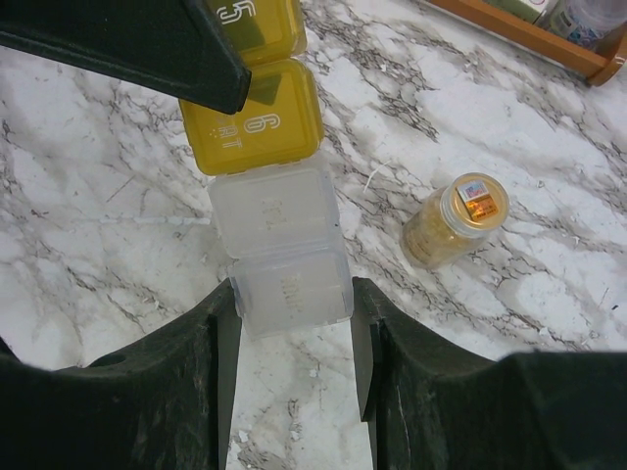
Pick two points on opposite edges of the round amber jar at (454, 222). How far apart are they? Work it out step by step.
True span ≈ 4.7 cm
Opposite edges: (434, 192), (473, 250)
Apparent span = √((473 - 434)² + (250 - 192)²) = 70 px
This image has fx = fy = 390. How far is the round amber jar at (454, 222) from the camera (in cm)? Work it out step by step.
Distance = focal length × true span / apparent span = 390 × 4.7 / 70 = 26.2 cm
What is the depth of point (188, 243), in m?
0.316
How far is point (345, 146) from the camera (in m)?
0.349
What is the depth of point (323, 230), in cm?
12.6
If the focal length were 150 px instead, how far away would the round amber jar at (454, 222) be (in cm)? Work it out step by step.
Distance = focal length × true span / apparent span = 150 × 4.7 / 70 = 10.1 cm
